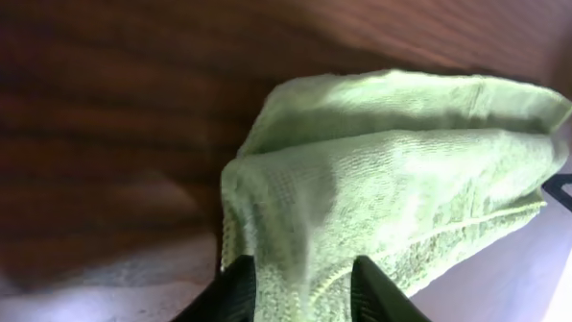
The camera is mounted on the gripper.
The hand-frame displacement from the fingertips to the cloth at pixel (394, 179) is 4.1 centimetres to the right, 0.7 centimetres up and 4.5 centimetres forward.
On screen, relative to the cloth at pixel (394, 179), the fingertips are lower.
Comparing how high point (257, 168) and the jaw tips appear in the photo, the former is higher.
